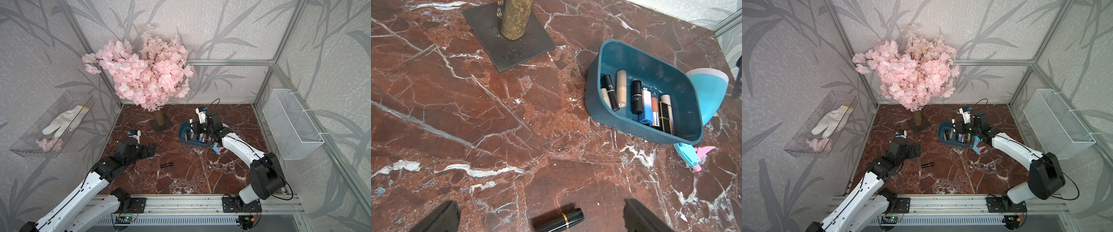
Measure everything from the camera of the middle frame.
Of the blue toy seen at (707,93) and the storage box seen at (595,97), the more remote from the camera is the blue toy.
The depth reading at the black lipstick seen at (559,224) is 25.0 cm.
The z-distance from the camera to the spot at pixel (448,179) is 22.7 cm.
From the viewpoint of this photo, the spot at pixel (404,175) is 20.7 cm away.
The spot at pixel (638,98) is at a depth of 39.5 cm.
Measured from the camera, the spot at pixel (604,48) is 35.3 cm away.
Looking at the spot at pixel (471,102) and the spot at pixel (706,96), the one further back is the spot at pixel (706,96).
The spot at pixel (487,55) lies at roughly 30.7 cm from the camera.
